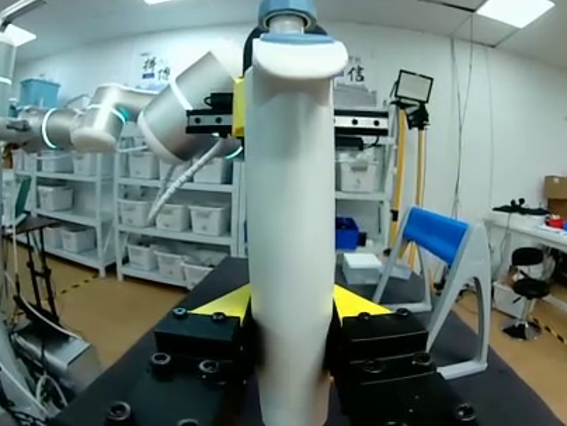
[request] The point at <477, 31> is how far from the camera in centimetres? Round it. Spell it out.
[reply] Two hundred twelve centimetres
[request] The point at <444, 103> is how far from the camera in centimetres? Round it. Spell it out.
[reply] Two hundred forty-eight centimetres
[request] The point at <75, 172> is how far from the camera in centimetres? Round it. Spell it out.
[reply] Two hundred thirty-eight centimetres
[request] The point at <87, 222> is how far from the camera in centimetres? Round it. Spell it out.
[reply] Two hundred forty-four centimetres
